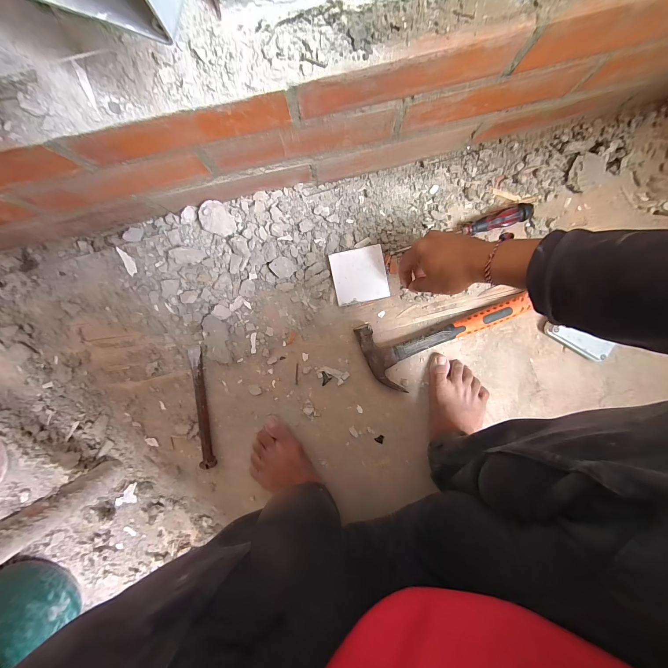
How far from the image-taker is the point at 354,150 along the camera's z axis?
40.3 cm

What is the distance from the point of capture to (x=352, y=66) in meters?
0.265

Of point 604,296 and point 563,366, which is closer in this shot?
point 604,296

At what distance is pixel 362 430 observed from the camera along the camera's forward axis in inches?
19.51

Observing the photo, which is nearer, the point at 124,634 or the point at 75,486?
the point at 124,634

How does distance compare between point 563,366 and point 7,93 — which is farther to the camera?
point 563,366

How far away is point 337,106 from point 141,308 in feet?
1.358

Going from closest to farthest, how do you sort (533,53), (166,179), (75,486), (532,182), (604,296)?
(604,296), (533,53), (166,179), (75,486), (532,182)

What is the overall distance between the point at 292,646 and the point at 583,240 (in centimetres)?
37.3

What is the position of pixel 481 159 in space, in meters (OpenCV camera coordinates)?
(0.233, -0.276, 0.455)

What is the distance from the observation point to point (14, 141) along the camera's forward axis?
0.270 meters

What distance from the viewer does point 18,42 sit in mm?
224

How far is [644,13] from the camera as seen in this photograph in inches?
10.71

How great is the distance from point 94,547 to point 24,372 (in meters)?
0.324

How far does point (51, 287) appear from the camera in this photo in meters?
0.473

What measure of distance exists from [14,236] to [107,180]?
23.0 centimetres

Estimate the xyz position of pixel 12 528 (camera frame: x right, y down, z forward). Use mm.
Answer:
(-370, 224, 333)

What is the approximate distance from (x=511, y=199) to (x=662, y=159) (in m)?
0.234

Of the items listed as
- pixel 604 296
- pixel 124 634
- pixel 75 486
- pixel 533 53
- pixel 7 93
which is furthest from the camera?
pixel 75 486

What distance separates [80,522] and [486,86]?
0.889 metres

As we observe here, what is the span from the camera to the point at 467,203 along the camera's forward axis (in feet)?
1.523

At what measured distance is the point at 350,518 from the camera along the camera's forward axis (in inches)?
19.75

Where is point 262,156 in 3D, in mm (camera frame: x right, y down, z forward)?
(-93, -231, 376)
